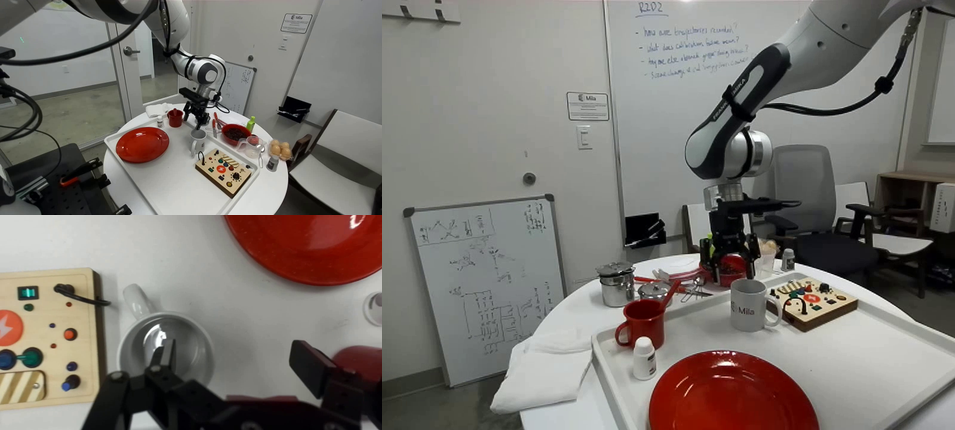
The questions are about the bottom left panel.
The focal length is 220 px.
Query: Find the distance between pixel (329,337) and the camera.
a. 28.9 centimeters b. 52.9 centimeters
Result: a
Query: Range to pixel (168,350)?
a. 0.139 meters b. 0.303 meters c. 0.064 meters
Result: a
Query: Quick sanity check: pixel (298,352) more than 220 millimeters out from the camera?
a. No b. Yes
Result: a
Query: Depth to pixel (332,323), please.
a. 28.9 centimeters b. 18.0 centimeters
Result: a
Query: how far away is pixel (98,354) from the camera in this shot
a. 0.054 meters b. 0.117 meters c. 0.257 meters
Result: c
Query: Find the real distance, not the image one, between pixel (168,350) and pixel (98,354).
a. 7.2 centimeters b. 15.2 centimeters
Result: b
